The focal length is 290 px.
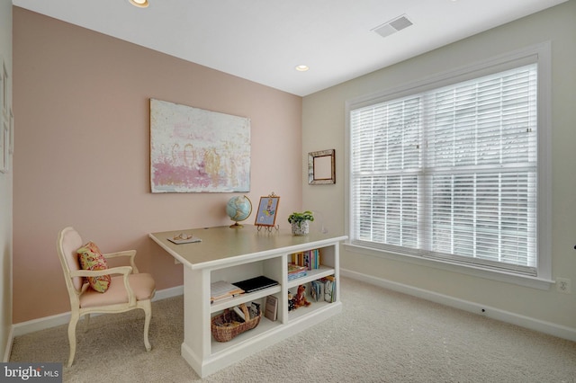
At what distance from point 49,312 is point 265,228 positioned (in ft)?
6.58

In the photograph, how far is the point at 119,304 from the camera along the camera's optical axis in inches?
75.4

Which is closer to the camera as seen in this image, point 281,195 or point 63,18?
point 63,18

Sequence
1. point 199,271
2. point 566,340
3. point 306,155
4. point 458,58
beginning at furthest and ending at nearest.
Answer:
point 306,155
point 458,58
point 566,340
point 199,271

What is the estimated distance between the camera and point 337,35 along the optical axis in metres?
2.66

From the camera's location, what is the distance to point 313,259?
267cm

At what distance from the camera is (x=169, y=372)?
1800mm

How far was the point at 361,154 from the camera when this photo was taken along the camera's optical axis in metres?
3.64

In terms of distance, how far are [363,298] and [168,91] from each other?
3.03m

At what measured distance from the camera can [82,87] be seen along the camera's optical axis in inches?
100

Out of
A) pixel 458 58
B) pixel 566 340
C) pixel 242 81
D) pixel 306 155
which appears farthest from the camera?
pixel 306 155

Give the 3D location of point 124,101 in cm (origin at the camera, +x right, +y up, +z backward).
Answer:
(-159, 88, -277)

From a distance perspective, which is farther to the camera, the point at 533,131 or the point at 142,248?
the point at 142,248

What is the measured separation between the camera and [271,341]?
212 centimetres

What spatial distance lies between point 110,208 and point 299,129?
2740 millimetres

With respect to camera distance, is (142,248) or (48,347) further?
(142,248)

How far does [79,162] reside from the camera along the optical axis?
2523 millimetres

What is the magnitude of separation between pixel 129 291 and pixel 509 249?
305 cm

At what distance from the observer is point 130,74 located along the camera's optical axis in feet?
9.21

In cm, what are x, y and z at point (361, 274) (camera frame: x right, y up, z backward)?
(93, -105, -360)

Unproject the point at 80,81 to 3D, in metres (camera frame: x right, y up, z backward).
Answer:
(-1.85, 0.98, -2.54)

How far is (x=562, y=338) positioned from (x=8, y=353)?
13.3ft

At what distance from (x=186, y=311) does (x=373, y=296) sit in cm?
200
